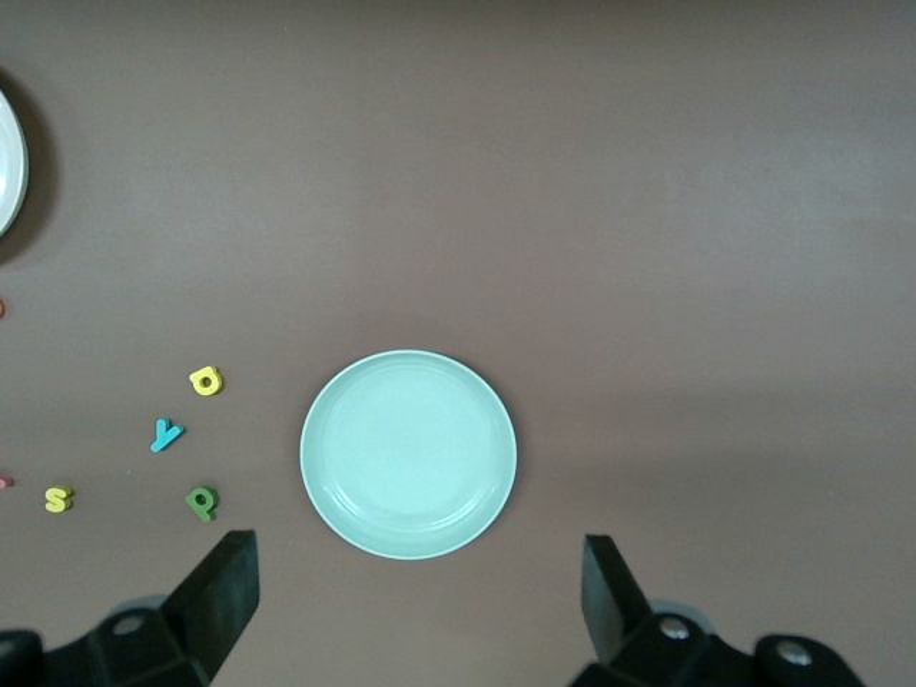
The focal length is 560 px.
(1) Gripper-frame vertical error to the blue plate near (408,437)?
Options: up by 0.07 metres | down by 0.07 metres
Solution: down by 0.07 metres
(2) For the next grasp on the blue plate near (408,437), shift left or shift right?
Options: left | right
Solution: left
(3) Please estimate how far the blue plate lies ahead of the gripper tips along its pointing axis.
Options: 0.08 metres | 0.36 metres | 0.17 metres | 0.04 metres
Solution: 0.36 metres
